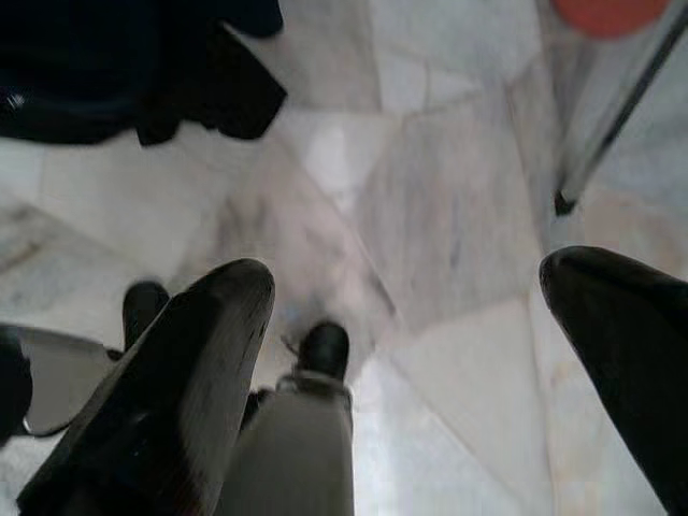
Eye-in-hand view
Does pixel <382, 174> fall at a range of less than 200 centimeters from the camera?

yes

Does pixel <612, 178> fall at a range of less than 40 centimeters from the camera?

no

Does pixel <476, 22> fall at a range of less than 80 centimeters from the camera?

yes

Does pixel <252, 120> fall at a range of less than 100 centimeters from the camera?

yes

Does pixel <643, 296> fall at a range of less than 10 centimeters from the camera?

yes

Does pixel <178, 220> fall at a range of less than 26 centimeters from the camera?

no

